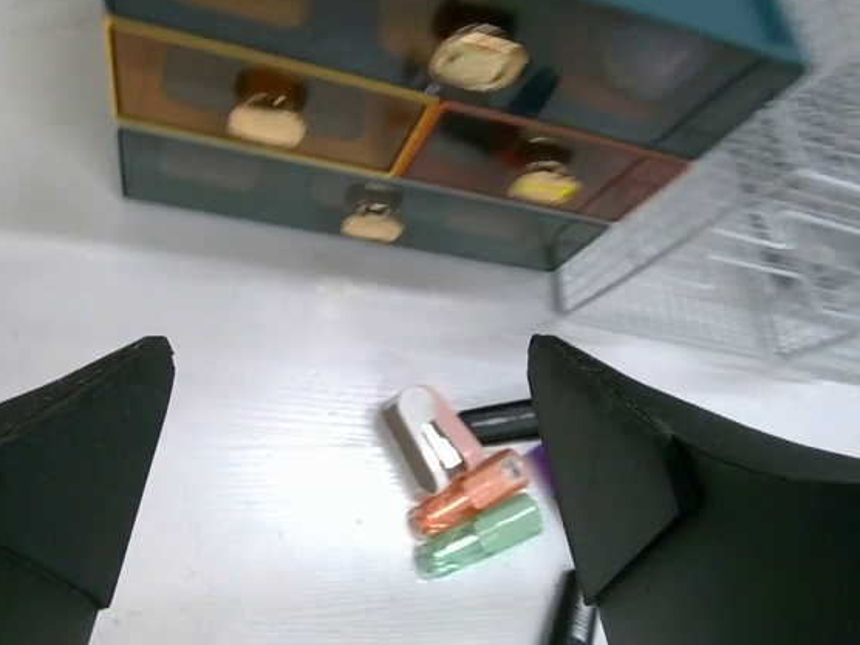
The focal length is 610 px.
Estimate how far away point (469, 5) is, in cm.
26.4
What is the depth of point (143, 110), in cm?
32.4
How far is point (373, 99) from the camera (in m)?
0.32
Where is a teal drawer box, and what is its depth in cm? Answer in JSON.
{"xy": [208, 177], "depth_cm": 37.4}
